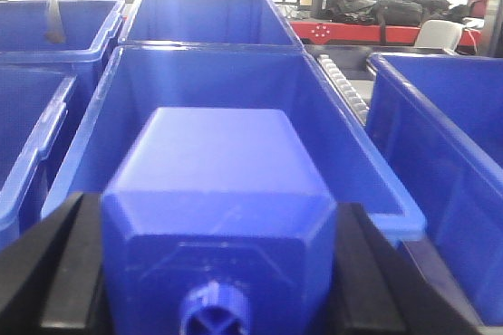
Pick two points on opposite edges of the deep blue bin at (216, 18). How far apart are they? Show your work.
True size ≈ 33.3 cm
Edge pixels: (128, 15), (286, 21)
Size in pixels = √((286 − 128)² + (21 − 15)²) = 158 px
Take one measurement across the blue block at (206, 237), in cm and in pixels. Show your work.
True size ≈ 4.2 cm
Edge pixels: (103, 237), (332, 239)
Size in pixels = √((332 − 103)² + (239 − 237)²) = 229 px
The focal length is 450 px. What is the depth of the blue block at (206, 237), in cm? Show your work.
Depth = focal length × true size / size in pixels = 450 × 4.2 / 229 = 8.3 cm
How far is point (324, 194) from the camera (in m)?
0.08
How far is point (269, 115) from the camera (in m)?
0.12
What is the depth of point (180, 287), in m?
0.08
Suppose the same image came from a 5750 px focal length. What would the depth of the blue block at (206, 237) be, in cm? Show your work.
Depth = focal length × true size / size in pixels = 5750 × 4.2 / 229 = 105.5 cm
